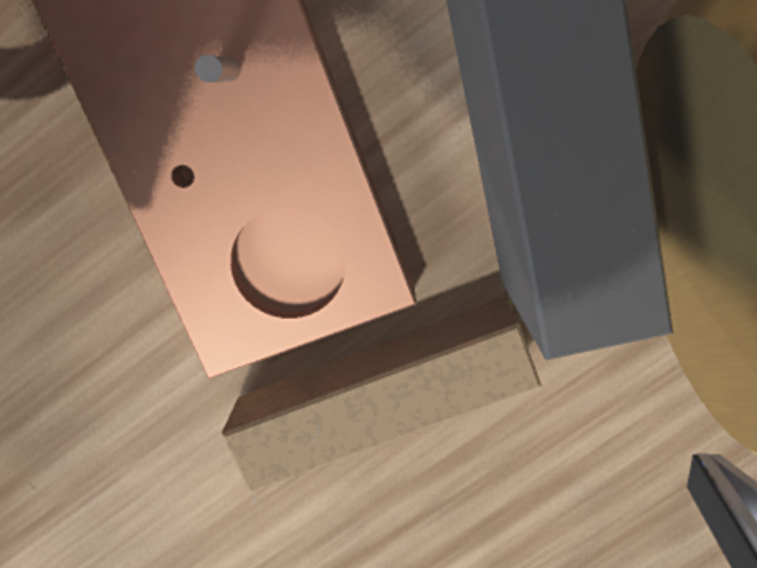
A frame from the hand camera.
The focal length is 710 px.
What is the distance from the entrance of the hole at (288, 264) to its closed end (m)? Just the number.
0.005
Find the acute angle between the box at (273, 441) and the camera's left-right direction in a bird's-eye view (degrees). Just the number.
22
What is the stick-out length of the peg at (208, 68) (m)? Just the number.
0.017
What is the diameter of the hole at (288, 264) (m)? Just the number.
0.026
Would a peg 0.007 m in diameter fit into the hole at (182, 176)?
no
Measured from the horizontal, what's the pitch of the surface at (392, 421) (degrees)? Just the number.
0
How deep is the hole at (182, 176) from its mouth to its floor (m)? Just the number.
0.007
